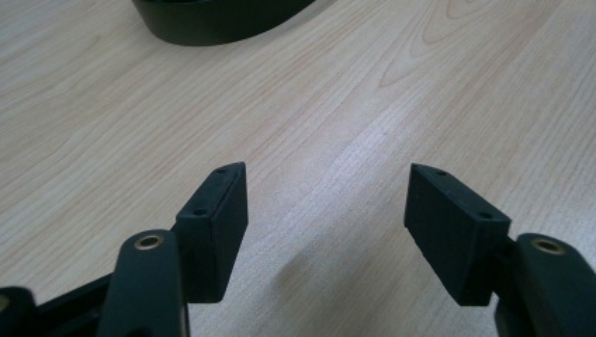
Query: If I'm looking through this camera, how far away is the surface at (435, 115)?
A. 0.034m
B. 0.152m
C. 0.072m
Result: B.
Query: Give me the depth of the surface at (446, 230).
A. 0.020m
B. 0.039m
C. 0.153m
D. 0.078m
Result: D.
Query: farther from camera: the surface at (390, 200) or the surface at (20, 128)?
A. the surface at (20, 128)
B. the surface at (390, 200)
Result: A.
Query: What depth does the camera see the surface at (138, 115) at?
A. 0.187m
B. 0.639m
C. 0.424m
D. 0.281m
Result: A.
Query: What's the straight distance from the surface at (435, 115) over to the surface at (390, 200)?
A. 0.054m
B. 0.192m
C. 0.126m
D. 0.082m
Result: A.
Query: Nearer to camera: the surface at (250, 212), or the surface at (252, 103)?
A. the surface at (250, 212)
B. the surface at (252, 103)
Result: A.
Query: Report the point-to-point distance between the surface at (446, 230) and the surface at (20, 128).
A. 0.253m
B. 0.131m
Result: A.
